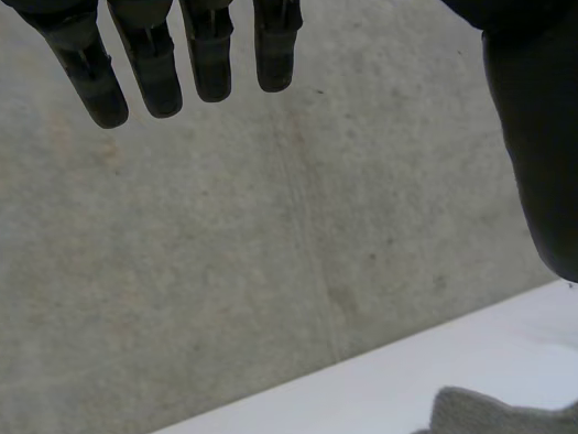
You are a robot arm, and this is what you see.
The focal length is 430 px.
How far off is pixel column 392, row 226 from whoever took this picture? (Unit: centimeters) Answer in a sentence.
It's roughly 71.6 cm from the lens.
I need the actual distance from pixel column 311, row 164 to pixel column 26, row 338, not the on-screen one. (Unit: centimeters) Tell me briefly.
approx 47.2 cm
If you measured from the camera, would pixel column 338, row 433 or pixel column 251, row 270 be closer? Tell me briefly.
Pixel column 338, row 433, I think.
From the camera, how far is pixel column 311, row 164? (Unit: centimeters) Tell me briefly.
About 67.9 cm.
